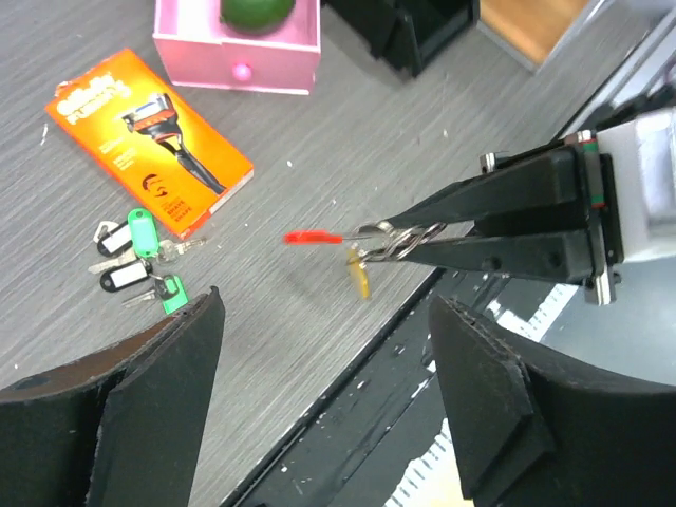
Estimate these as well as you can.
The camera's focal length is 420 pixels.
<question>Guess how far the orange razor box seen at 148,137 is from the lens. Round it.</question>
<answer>39 centimeters</answer>
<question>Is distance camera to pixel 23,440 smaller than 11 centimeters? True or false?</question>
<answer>True</answer>
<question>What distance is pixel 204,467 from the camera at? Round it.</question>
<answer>37 centimeters</answer>
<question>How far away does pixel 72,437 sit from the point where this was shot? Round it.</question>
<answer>6 centimeters</answer>
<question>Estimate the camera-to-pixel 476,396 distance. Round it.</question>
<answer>11 centimeters</answer>
